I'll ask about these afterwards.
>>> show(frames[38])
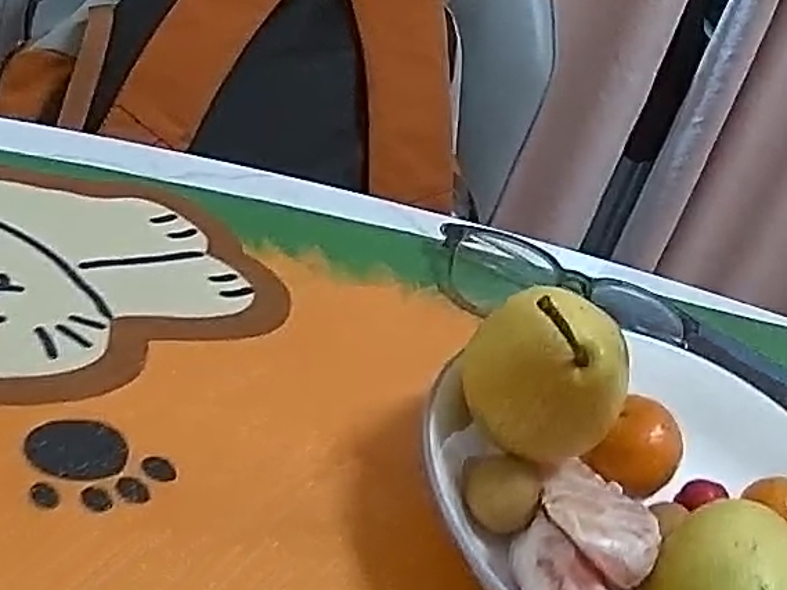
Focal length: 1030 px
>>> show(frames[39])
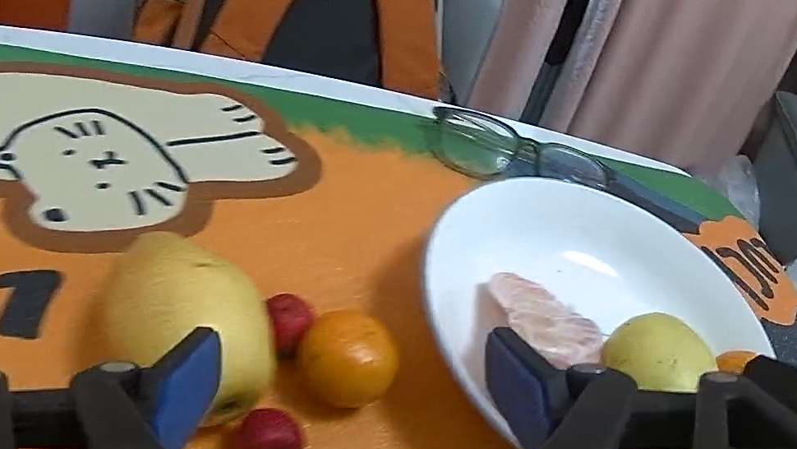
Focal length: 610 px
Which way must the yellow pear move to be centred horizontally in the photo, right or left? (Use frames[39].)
right
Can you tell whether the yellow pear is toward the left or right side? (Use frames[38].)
right
